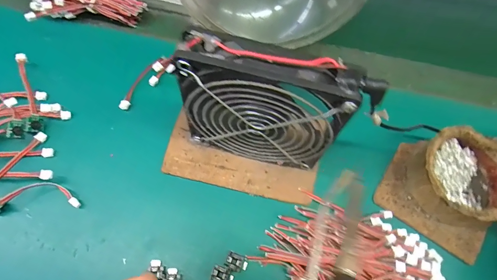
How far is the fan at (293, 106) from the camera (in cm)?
23.5
